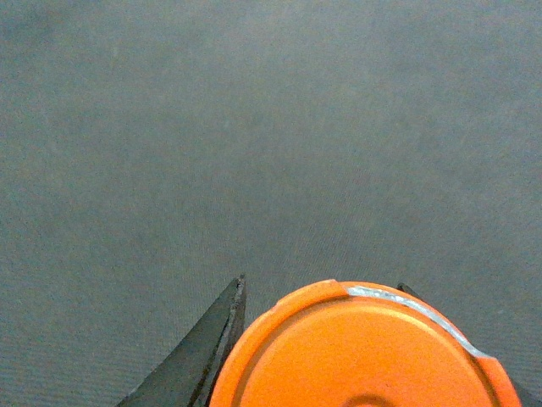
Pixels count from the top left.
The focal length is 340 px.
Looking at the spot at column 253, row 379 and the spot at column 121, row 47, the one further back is the spot at column 121, row 47.
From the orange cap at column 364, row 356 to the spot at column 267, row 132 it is 28.1 cm.
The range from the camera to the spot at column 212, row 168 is 29.1 cm.
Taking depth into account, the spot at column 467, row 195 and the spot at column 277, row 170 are 15.6 cm apart.
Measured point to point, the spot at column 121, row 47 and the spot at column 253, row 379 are 47.6 cm apart.
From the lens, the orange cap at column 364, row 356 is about 6.2 cm away.
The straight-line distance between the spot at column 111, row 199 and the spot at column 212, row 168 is 8.4 cm.
